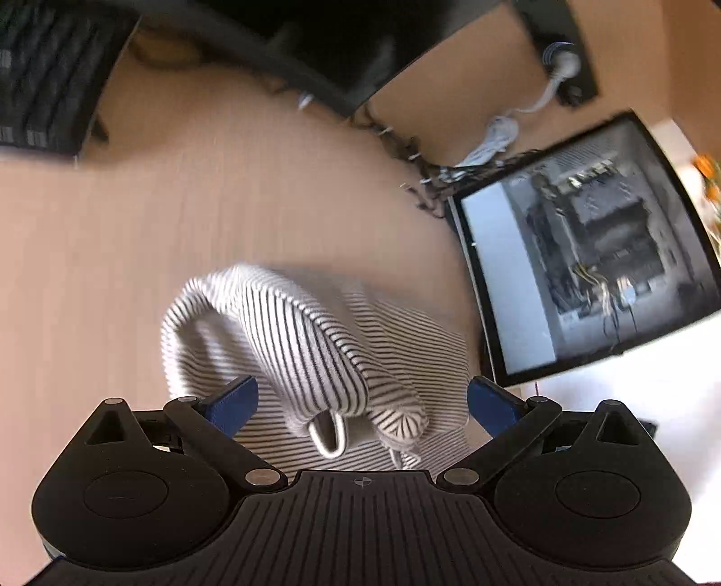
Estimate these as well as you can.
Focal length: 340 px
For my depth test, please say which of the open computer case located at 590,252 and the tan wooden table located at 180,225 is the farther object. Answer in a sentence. Depth comparison of the open computer case located at 590,252 and the tan wooden table located at 180,225: the farther is the open computer case.
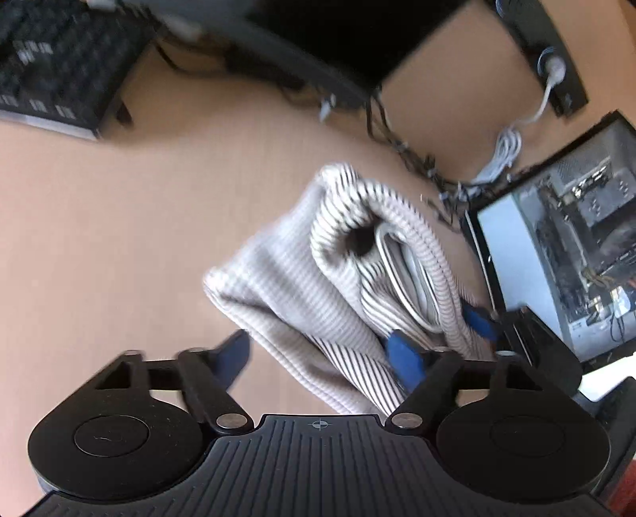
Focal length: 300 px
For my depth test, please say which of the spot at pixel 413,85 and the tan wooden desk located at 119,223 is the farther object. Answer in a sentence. Depth comparison of the spot at pixel 413,85 and the tan wooden desk located at 119,223: the farther is the spot at pixel 413,85.
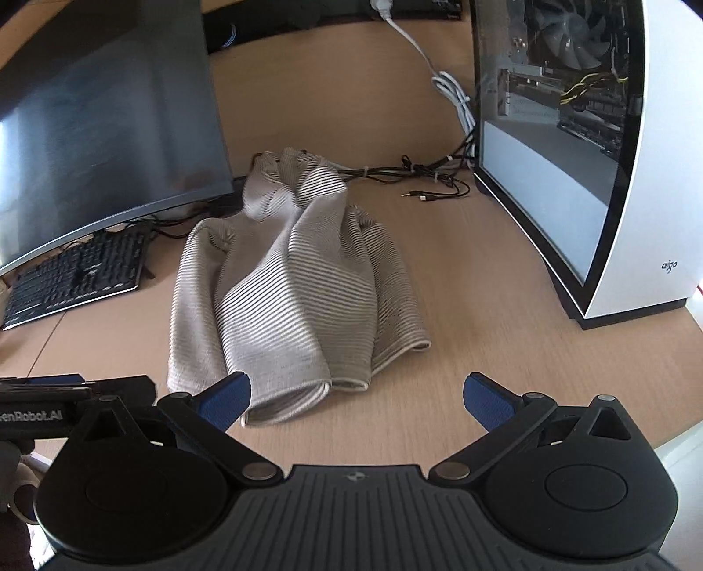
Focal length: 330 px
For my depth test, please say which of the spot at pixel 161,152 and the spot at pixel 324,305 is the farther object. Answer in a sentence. Depth comparison of the spot at pixel 161,152 and the spot at pixel 324,305: the farther is the spot at pixel 161,152.
